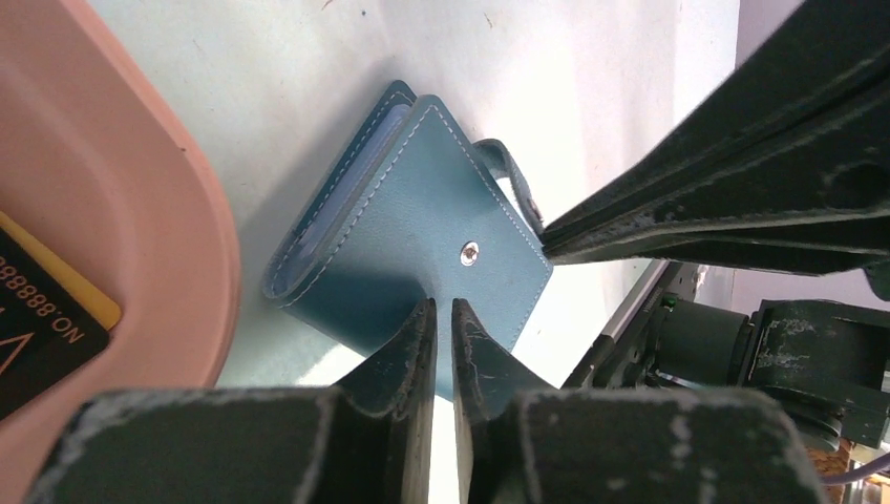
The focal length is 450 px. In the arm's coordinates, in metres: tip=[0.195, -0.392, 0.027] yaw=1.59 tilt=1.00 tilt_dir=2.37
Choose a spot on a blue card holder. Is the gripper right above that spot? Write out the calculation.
Blue card holder: pixel (409, 233)
Where the gripper would land: (402, 294)
Offset right in the image ≈ -0.013 m
Offset up in the image ≈ 0.027 m
Image right, in the arm's axes = (cos(yaw), sin(yaw)) = (cos(1.59), sin(1.59)) = (-0.019, 1.000)
Image up, in the arm's axes = (-sin(yaw), cos(yaw)) = (-1.000, -0.019)
Move = offset right × image right + offset up × image up = -0.013 × (-0.019, 1.000) + 0.027 × (-1.000, -0.019) = (-0.027, -0.014) m
Goal = tip + move = (0.195, -0.392) + (-0.027, -0.014) = (0.168, -0.406) m
Distance to move = √((-0.027)² + (-0.014)²) = 0.030 m
Lined up (within 0.02 m)? 0.030 ≥ 0.02, so no
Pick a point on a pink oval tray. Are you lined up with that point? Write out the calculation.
Pink oval tray: pixel (112, 191)
Where the gripper would land: (402, 294)
Offset right in the image ≈ -0.082 m
Offset up in the image ≈ 0.045 m
Image right, in the arm's axes = (cos(yaw), sin(yaw)) = (cos(1.59), sin(1.59)) = (-0.019, 1.000)
Image up, in the arm's axes = (-sin(yaw), cos(yaw)) = (-1.000, -0.019)
Move = offset right × image right + offset up × image up = -0.082 × (-0.019, 1.000) + 0.045 × (-1.000, -0.019) = (-0.043, -0.083) m
Goal = tip + move = (0.195, -0.392) + (-0.043, -0.083) = (0.152, -0.475) m
Distance to move = √((-0.043)² + (-0.083)²) = 0.093 m
Lined up (within 0.02 m)? 0.093 ≥ 0.02, so no
